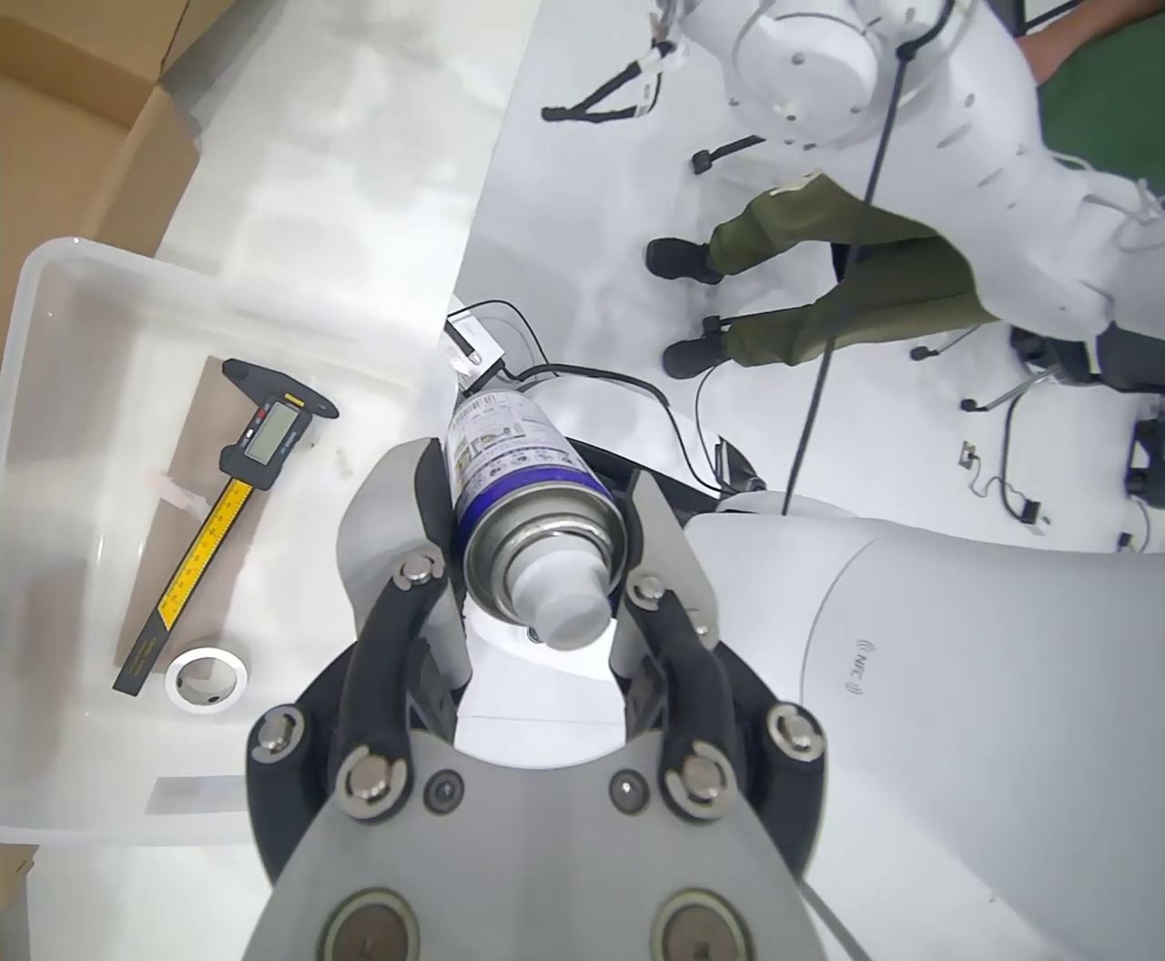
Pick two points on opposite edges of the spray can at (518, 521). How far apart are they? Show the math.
Physical span: about 4.3 cm
Edges: (456, 528), (618, 510)
Span in the image = sqrt((618 - 456)^2 + (528 - 510)^2) = 163 px
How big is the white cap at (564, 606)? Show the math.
Physical span: about 2.7 cm
Edges: (546, 537), (576, 648)
Span in the image = sqrt((576 - 546)^2 + (648 - 537)^2) = 115 px
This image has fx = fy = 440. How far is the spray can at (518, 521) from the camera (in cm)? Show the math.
Depth = focal length * physical span / span in the image = 440 * 4.3 / 163 = 11.6 cm
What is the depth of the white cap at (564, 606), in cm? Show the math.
Depth = focal length * physical span / span in the image = 440 * 2.7 / 115 = 10.3 cm
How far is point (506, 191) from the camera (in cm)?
105.8
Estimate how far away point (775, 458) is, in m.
1.50
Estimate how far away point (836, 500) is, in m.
1.63
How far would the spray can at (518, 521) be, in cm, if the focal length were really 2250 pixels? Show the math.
Depth = focal length * physical span / span in the image = 2250 * 4.3 / 163 = 59.4 cm
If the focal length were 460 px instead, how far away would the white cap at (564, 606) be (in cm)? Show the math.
Depth = focal length * physical span / span in the image = 460 * 2.7 / 115 = 10.8 cm
